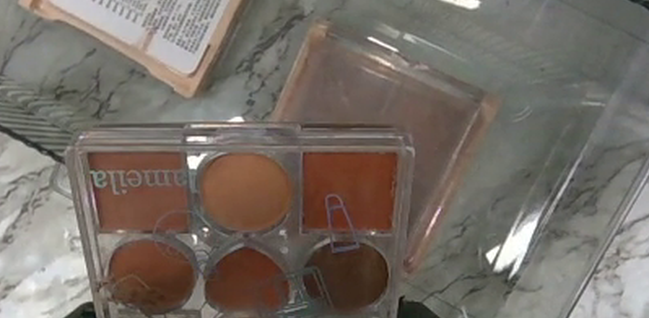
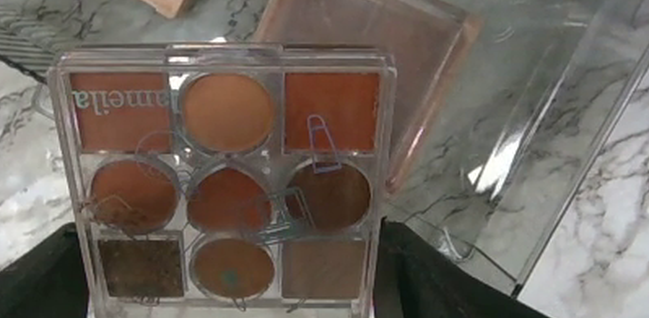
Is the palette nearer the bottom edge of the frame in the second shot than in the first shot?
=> No.
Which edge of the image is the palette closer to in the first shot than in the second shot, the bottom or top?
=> Bottom.
